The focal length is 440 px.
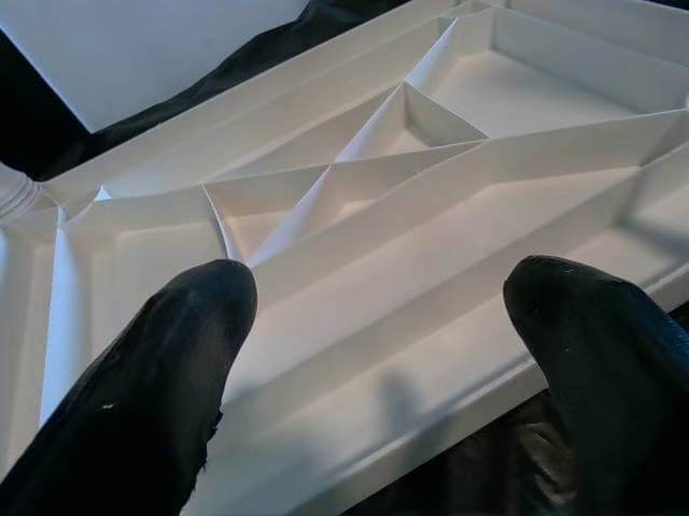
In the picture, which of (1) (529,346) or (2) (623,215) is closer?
(1) (529,346)

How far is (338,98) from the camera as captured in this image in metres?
0.32

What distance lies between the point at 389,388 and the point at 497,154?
126mm

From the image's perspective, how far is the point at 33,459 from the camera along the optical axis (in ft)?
0.18

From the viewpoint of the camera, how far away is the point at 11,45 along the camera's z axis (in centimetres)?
41.1

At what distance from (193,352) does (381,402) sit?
0.11m

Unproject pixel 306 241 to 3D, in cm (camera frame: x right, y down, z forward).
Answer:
(-2.0, -1.0, 20.2)

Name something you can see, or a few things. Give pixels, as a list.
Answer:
- diagonal ribs (355, 160)

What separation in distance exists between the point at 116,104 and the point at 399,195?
0.42 m

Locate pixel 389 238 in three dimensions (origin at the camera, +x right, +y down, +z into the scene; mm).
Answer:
(20, -12, 220)

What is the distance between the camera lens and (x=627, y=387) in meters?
0.07

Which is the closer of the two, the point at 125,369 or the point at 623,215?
the point at 125,369

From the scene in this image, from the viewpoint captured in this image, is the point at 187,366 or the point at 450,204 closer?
the point at 187,366

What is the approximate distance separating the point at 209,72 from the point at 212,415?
516mm

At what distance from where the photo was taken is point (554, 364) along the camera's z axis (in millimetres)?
86

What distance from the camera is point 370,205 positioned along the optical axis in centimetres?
20.8

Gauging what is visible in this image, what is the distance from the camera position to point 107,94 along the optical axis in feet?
1.54

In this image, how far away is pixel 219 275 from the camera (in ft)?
0.29
